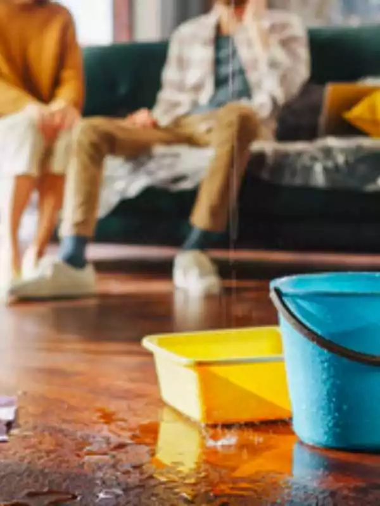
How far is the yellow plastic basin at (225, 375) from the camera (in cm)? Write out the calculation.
Endpoints: (158, 381), (285, 372)
Actual size ≈ 18.0 cm
Size in pixels = √((285 − 158)² + (381 − 372)²) = 127 px
Focal length ≈ 1020 px
Distance from the camera = focal length × actual size ÷ size in pixels = 1020 × 18.0 ÷ 127 = 144.6 cm
